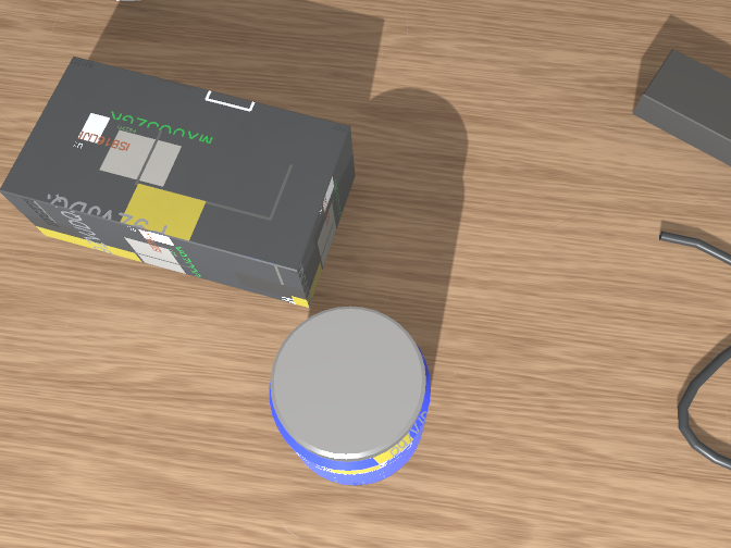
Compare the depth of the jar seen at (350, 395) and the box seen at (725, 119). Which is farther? box
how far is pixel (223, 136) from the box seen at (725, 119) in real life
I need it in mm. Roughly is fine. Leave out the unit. 346
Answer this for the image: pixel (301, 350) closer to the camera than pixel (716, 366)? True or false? true
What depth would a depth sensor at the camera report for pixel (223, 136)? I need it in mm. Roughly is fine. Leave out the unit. 463
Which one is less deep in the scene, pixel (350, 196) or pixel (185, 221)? pixel (185, 221)
